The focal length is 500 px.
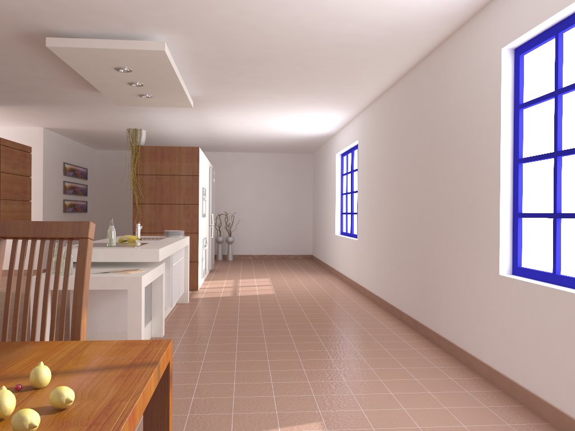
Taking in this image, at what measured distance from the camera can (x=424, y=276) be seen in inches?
175

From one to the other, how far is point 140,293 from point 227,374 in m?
0.81

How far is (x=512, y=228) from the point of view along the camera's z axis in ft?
10.4

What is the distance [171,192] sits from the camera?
689cm

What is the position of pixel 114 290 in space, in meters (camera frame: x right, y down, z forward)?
(-1.35, 0.59, 3.88)

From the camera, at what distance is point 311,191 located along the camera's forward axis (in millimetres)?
11808

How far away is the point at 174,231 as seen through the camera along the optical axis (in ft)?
18.9

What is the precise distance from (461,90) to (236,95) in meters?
3.01

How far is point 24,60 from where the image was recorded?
15.2ft

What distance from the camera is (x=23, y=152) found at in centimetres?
682

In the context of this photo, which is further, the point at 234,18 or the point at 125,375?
the point at 234,18

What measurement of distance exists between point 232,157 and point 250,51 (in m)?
7.37

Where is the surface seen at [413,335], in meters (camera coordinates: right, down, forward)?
(1.12, 1.08, 4.45)

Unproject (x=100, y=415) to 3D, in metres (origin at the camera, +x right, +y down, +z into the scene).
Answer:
(-0.32, 0.35, 0.86)

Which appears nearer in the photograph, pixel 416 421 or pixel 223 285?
pixel 416 421

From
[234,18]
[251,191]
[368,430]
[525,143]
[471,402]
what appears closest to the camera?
[368,430]

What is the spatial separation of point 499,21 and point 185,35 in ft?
7.59

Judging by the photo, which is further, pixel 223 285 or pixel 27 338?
pixel 223 285

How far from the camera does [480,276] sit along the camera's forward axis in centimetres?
341

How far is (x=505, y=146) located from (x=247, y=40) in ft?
7.12

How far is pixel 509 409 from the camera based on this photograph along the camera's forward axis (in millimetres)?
2781

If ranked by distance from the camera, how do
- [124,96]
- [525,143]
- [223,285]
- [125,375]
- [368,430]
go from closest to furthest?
[125,375]
[368,430]
[525,143]
[124,96]
[223,285]

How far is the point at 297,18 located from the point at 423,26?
960 millimetres
